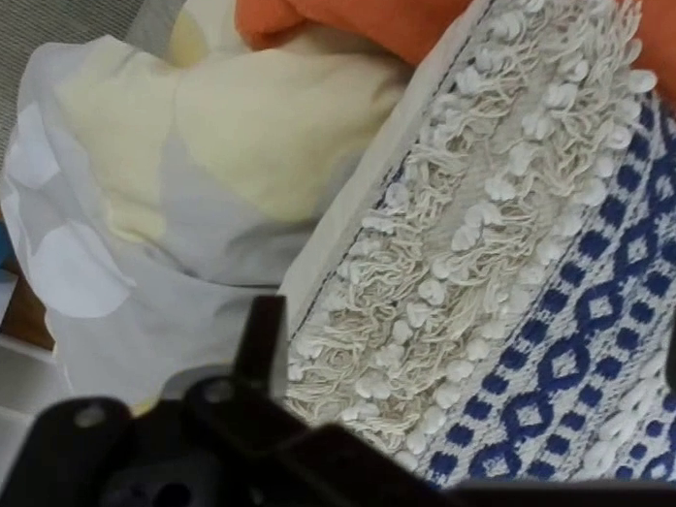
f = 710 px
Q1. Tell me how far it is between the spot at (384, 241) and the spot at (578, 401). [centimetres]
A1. I get 18.6 cm.

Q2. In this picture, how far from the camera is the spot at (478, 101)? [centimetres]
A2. About 37.4 cm.

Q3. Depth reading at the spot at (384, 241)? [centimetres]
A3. Depth: 38.9 cm.

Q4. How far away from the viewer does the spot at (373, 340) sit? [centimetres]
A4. I'd say 40.9 cm.

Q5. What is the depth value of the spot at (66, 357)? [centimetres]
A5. Approximately 61.7 cm.

